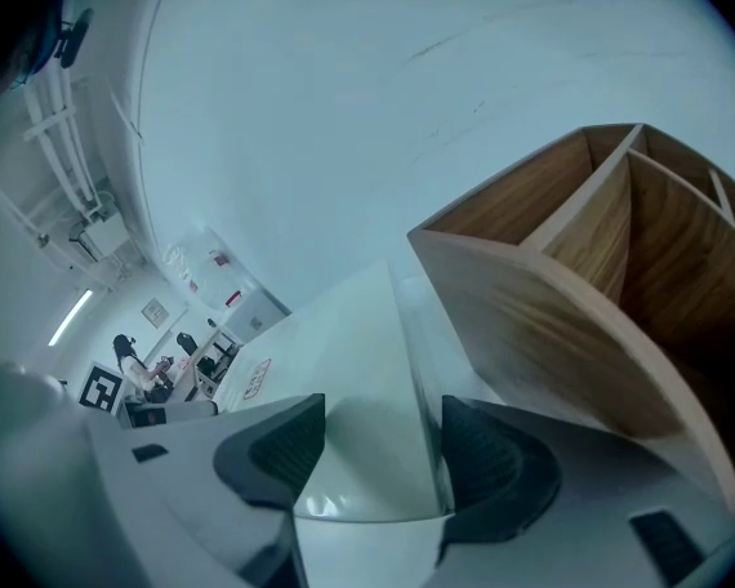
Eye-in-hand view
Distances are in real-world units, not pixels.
Can you estimate how far point (445, 125) is from point (271, 311)? Don't use digits.
One hundred thirteen centimetres.
How far away does point (369, 195) sit from the point where this was shot? Don't use digits.
Forty-three centimetres.
Which has the larger distance to the camera, point (271, 311) or point (275, 257)?
Point (271, 311).
